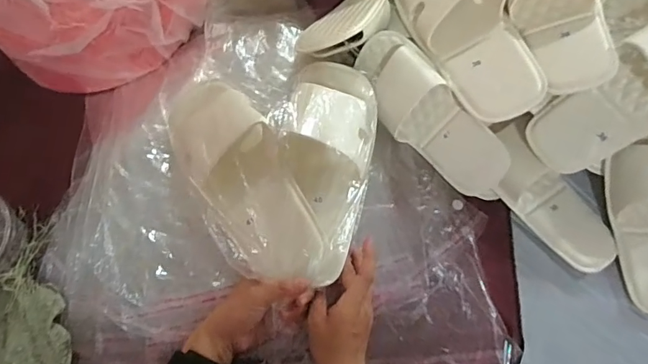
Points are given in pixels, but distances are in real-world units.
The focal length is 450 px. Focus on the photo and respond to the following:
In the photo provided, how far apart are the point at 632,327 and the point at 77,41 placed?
692mm

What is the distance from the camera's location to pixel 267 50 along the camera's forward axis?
61.1 centimetres

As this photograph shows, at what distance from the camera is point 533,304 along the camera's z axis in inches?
21.07

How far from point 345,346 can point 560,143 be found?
327mm

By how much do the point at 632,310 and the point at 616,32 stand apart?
1.029 feet

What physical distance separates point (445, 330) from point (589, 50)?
13.49 inches

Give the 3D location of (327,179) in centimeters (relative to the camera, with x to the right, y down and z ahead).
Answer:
(0.3, -0.3, 53.0)

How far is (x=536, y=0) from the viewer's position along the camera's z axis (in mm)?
559

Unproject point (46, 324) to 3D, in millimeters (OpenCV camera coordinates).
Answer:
(-294, 151, 457)

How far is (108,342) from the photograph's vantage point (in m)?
0.476

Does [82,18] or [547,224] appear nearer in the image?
[82,18]

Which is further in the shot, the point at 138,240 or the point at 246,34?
the point at 246,34

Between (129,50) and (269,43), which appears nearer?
(129,50)

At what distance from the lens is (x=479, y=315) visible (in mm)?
522

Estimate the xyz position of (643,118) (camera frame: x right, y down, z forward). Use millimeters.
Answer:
(334, -67, 507)

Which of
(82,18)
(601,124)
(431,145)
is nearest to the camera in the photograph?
(82,18)

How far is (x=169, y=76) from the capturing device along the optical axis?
58.9 centimetres

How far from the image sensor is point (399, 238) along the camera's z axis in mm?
552

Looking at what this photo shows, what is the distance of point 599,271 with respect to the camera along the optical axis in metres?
0.544

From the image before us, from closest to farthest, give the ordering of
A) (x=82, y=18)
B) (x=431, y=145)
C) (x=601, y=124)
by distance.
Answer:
(x=82, y=18) < (x=601, y=124) < (x=431, y=145)

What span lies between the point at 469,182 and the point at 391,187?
94 mm

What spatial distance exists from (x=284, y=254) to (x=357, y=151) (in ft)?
0.462

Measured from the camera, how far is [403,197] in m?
0.574
